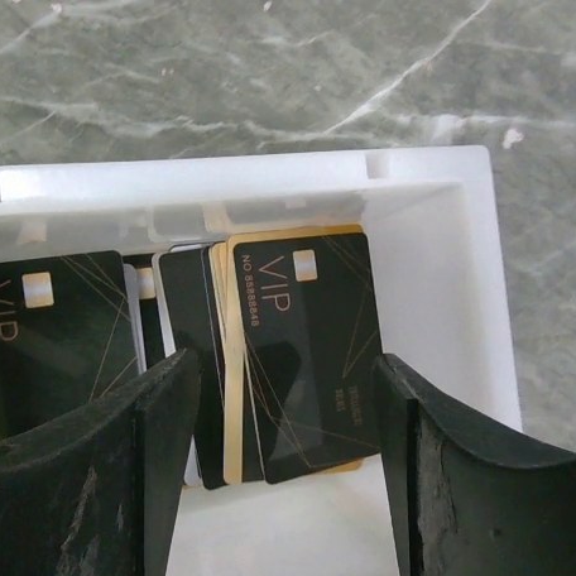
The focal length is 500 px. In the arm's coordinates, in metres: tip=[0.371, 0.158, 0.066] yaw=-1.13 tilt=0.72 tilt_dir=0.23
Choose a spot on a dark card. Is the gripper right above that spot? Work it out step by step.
Dark card: at (308, 306)
Going straight down, the gripper lands at: (282, 332)
Error right in the picture ~ 0.010 m
Error up in the picture ~ 0.010 m
Picture right, in the arm's axes = (cos(yaw), sin(yaw)) = (cos(-1.13), sin(-1.13)) = (0.427, -0.904)
Picture up, in the arm's axes = (-sin(yaw), cos(yaw)) = (0.904, 0.427)
Move = error right * picture right + error up * picture up = 0.010 * (0.427, -0.904) + 0.010 * (0.904, 0.427) = (0.013, -0.005) m
Goal = tip + move = (0.371, 0.158) + (0.013, -0.005) = (0.384, 0.153) m
Length of the move = sqrt(0.013**2 + (-0.005)**2) = 0.014 m
Lined up (within 0.02 m)? 0.014 < 0.02, so yes
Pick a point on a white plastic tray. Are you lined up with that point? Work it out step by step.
White plastic tray: at (403, 202)
Going straight down, the gripper lands at: (282, 332)
Error right in the picture ~ 0.034 m
Error up in the picture ~ 0.046 m
Picture right, in the arm's axes = (cos(yaw), sin(yaw)) = (cos(-1.13), sin(-1.13)) = (0.427, -0.904)
Picture up, in the arm's axes = (-sin(yaw), cos(yaw)) = (0.904, 0.427)
Move = error right * picture right + error up * picture up = 0.034 * (0.427, -0.904) + 0.046 * (0.904, 0.427) = (0.056, -0.011) m
Goal = tip + move = (0.371, 0.158) + (0.056, -0.011) = (0.427, 0.147) m
Length of the move = sqrt(0.056**2 + (-0.011)**2) = 0.057 m
Lined up (within 0.02 m)? 0.057 >= 0.02, so no
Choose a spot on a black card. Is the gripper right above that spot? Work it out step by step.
Black card: at (44, 335)
Going straight down, the gripper lands at: (282, 332)
Error right in the picture ~ -0.076 m
Error up in the picture ~ 0.006 m
Picture right, in the arm's axes = (cos(yaw), sin(yaw)) = (cos(-1.13), sin(-1.13)) = (0.427, -0.904)
Picture up, in the arm's axes = (-sin(yaw), cos(yaw)) = (0.904, 0.427)
Move = error right * picture right + error up * picture up = -0.076 * (0.427, -0.904) + 0.006 * (0.904, 0.427) = (-0.027, 0.071) m
Goal = tip + move = (0.371, 0.158) + (-0.027, 0.071) = (0.344, 0.229) m
Length of the move = sqrt((-0.027)**2 + 0.071**2) = 0.076 m
Lined up (within 0.02 m)? 0.076 >= 0.02, so no
